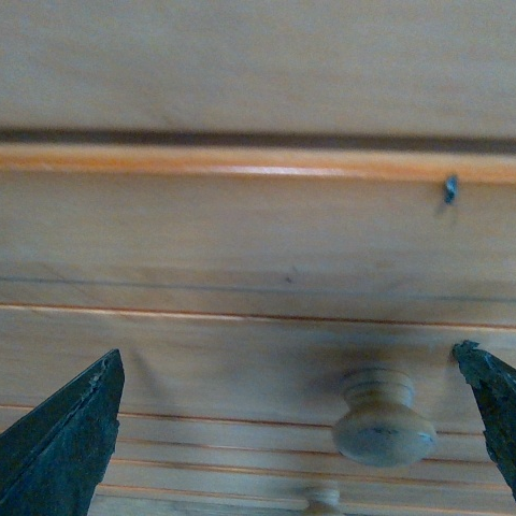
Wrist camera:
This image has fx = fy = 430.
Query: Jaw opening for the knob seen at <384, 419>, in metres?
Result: 0.022 metres
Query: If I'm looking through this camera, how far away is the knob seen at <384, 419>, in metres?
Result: 0.099 metres
